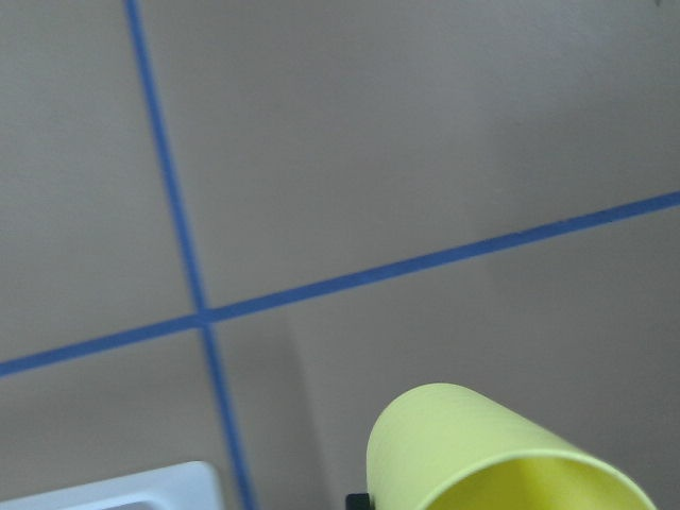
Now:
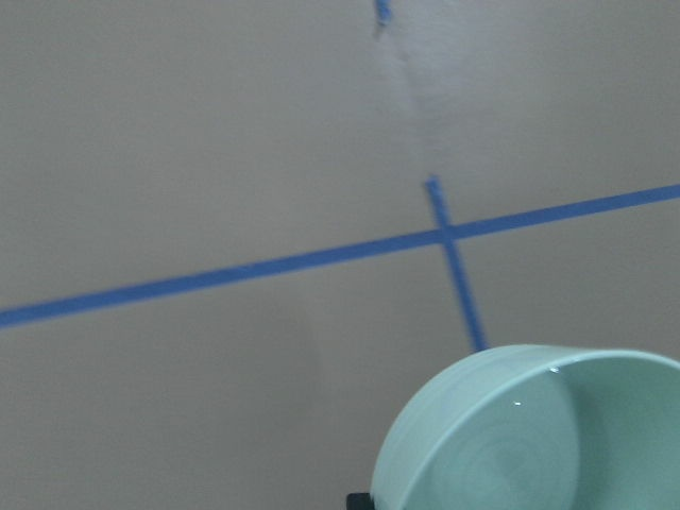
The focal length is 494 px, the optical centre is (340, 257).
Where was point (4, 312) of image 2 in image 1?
[386, 271]
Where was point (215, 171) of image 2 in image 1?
[533, 142]
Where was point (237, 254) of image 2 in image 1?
[562, 211]
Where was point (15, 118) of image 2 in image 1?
[368, 115]
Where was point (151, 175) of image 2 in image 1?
[481, 151]
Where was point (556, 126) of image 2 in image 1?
out of view
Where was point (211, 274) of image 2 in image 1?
[543, 230]
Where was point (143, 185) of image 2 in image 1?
[476, 159]
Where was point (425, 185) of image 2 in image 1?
out of view
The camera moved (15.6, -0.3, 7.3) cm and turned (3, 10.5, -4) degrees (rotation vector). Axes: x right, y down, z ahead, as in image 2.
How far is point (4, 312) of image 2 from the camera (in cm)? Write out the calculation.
Same point in image 1: (386, 271)
Lens distortion: small
With the camera's turn undone = (386, 271) rotated by (-3, -10.5, 4) degrees = (293, 297)
Parallax in x = 293 - 4 = 289 px
Pixels from centre = 293 - 340 = -47 px
Depth = (focal length * move right - pixels from centre * move ahead) / parallax = (494 * 15.6 - (-47) * 7.3) / 289 = (7706.4 - (-343.1)) / 289 = 8049.5 / 289 = 27.9 cm
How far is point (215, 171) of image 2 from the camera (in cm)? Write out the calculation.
Same point in image 1: (533, 142)
Lens distortion: small
With the camera's turn undone = (533, 142) rotated by (-3, -10.5, 4) degrees = (439, 184)
Parallax in x = 439 - 215 = 224 px
Pixels from centre = 439 - 340 = 99 px
Depth = (focal length * move right - pixels from centre * move ahead) / parallax = (494 * 15.6 - 99 * 7.3) / 224 = (7706.4 - 722.7) / 224 = 6983.7 / 224 = 31.2 cm
